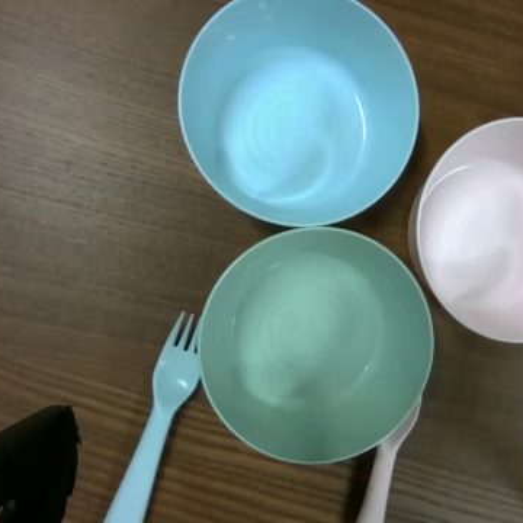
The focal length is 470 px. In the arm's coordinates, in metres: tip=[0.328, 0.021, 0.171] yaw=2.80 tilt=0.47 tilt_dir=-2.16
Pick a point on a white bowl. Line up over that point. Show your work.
White bowl: pixel (516, 227)
Spot straight below the gripper: (265, 319)
Offset right in the picture ≈ 0.156 m
Offset up in the picture ≈ 0.057 m
Picture right, in the arm's axes = (cos(yaw), sin(yaw)) = (cos(2.80), sin(2.80)) = (-0.942, 0.335)
Picture up, in the arm's axes = (-sin(yaw), cos(yaw)) = (-0.335, -0.942)
Move = offset right · picture right + offset up · picture up = 0.156 · (-0.942, 0.335) + 0.057 · (-0.335, -0.942) = (-0.166, -0.001) m
Goal = tip + move = (0.328, 0.021) + (-0.166, -0.001) = (0.162, 0.020) m
Length of the move = √((-0.166)² + (-0.001)²) = 0.166 m
Lined up before the move (within 0.02 m)? 0.166 ≥ 0.02, so no
